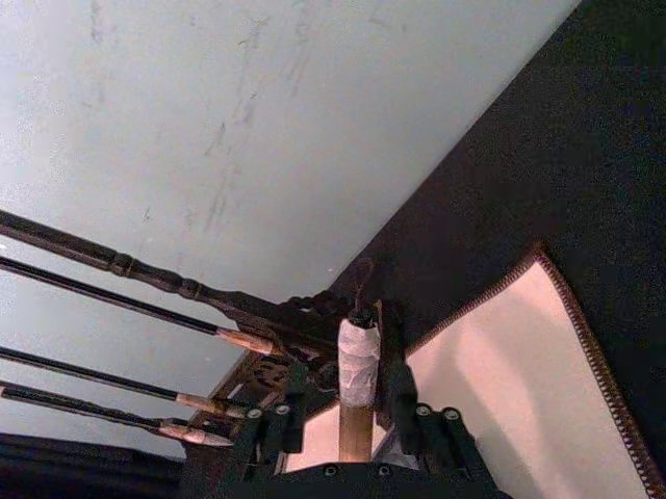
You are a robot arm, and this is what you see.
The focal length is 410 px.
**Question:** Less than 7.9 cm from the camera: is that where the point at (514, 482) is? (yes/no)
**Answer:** no

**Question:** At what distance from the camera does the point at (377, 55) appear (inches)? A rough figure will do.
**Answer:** approx. 12 in

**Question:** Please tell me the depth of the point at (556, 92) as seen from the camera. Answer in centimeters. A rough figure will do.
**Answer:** approx. 26 cm

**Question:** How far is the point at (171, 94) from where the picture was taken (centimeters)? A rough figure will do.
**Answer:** approx. 33 cm

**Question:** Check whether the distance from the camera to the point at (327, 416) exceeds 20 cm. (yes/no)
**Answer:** yes

